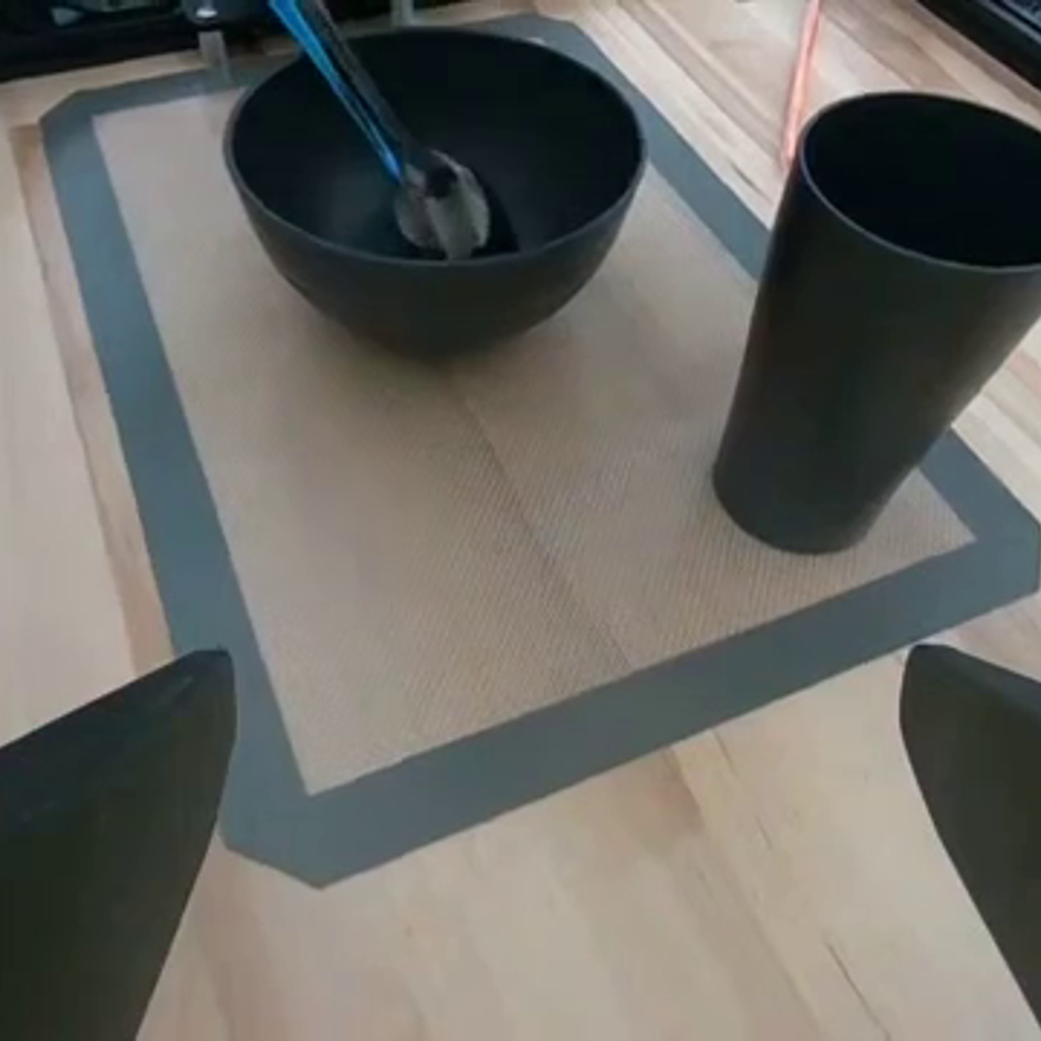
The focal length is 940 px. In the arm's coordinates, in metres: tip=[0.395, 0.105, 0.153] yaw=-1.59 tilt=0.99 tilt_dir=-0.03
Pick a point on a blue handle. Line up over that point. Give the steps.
Blue handle: at (336, 82)
Spot straight below the gripper: (525, 980)
Offset right in the picture ≈ -0.069 m
Offset up in the picture ≈ 0.300 m
Picture right, in the arm's axes = (cos(yaw), sin(yaw)) = (cos(-1.59), sin(-1.59)) = (-0.019, -1.000)
Picture up, in the arm's axes = (-sin(yaw), cos(yaw)) = (1.000, -0.019)
Move = offset right * picture right + offset up * picture up = -0.069 * (-0.019, -1.000) + 0.300 * (1.000, -0.019) = (0.301, 0.063) m
Target = tip + move = (0.395, 0.105) + (0.301, 0.063) = (0.696, 0.168) m
Distance to move = sqrt(0.301^2 + 0.063^2) = 0.308 m
Lined up before the move (within 0.02 m)? 0.308 >= 0.02, so no
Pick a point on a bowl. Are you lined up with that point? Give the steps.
Bowl: at (432, 307)
Spot straight below the gripper: (525, 980)
Offset right in the picture ≈ -0.029 m
Offset up in the picture ≈ 0.191 m
Picture right, in the arm's axes = (cos(yaw), sin(yaw)) = (cos(-1.59), sin(-1.59)) = (-0.019, -1.000)
Picture up, in the arm's axes = (-sin(yaw), cos(yaw)) = (1.000, -0.019)
Move = offset right * picture right + offset up * picture up = -0.029 * (-0.019, -1.000) + 0.191 * (1.000, -0.019) = (0.192, 0.025) m
Target = tip + move = (0.395, 0.105) + (0.192, 0.025) = (0.587, 0.130) m
Distance to move = sqrt(0.192^2 + 0.025^2) = 0.194 m
Lined up (within 0.02 m)? 0.194 >= 0.02, so no
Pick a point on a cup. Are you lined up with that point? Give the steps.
Cup: at (894, 313)
Spot straight below the gripper: (525, 980)
Offset right in the picture ≈ 0.090 m
Offset up in the picture ≈ 0.130 m
Picture right, in the arm's axes = (cos(yaw), sin(yaw)) = (cos(-1.59), sin(-1.59)) = (-0.019, -1.000)
Picture up, in the arm's axes = (-sin(yaw), cos(yaw)) = (1.000, -0.019)
Move = offset right * picture right + offset up * picture up = 0.090 * (-0.019, -1.000) + 0.130 * (1.000, -0.019) = (0.128, -0.092) m
Target = tip + move = (0.395, 0.105) + (0.128, -0.092) = (0.523, 0.013) m
Distance to move = sqrt(0.128^2 + (-0.092)^2) = 0.158 m
Lined up (within 0.02 m)? 0.158 >= 0.02, so no
